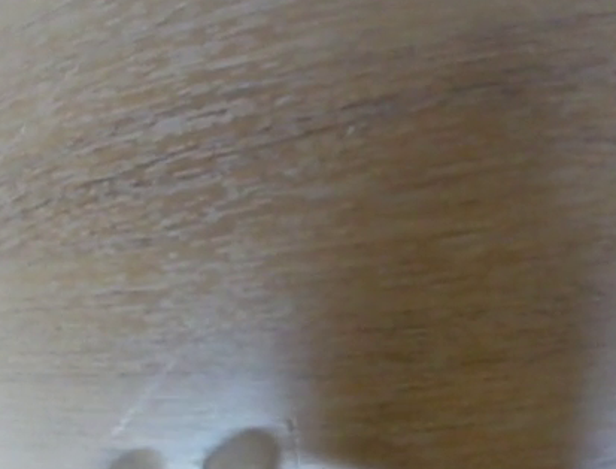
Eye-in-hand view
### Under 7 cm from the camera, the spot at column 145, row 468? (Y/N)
N

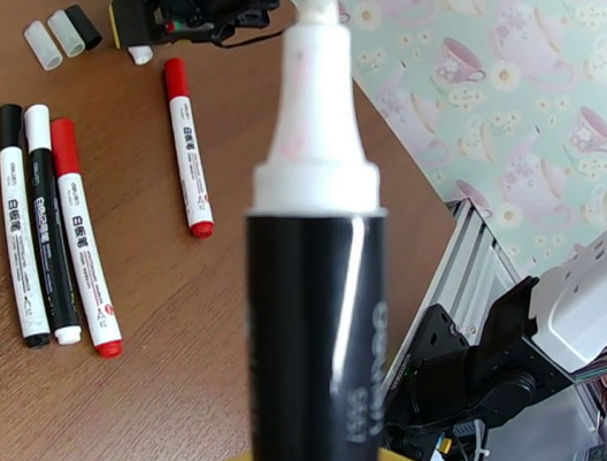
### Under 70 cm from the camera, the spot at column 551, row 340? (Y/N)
Y

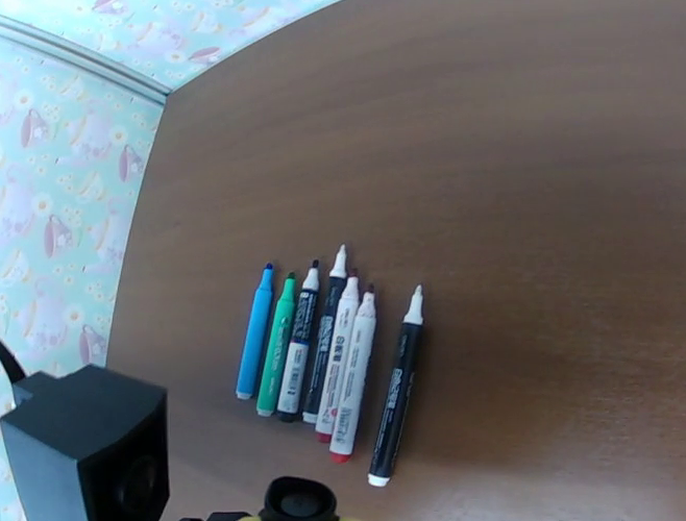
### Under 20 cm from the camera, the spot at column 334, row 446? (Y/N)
N

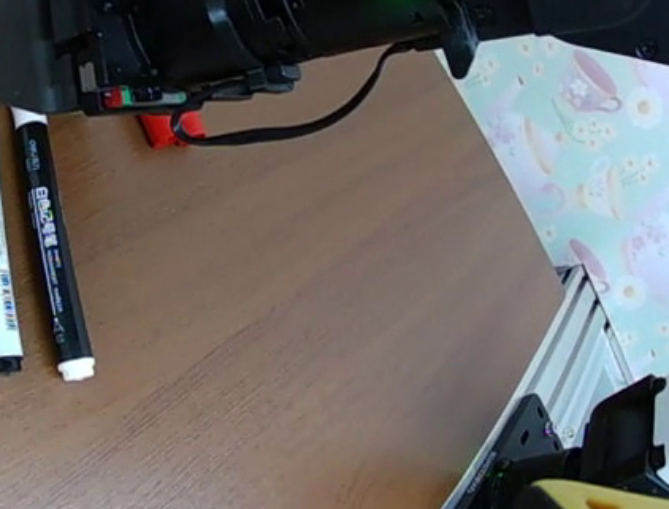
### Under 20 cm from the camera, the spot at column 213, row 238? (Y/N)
N

